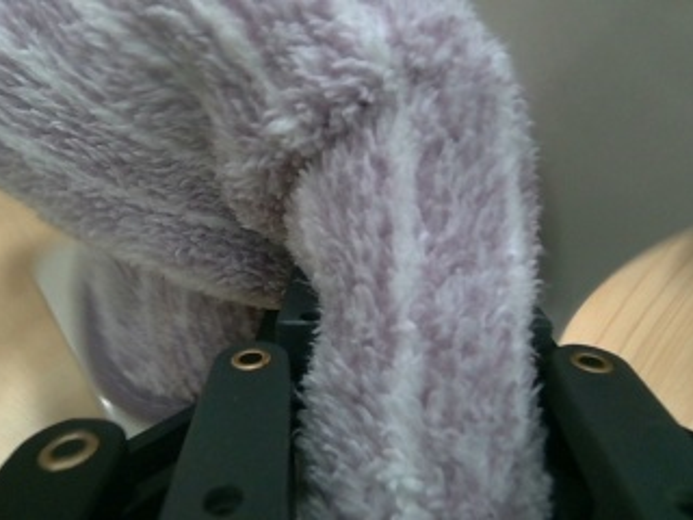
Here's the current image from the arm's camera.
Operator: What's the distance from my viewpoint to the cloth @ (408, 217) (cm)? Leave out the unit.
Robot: 7.1
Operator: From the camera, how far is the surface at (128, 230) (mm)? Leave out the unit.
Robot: 96
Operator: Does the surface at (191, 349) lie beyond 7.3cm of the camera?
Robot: yes
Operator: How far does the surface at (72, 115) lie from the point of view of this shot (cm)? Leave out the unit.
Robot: 8.5
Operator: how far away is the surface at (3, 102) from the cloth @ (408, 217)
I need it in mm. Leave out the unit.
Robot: 76
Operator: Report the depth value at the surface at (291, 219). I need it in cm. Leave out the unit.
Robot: 8.2
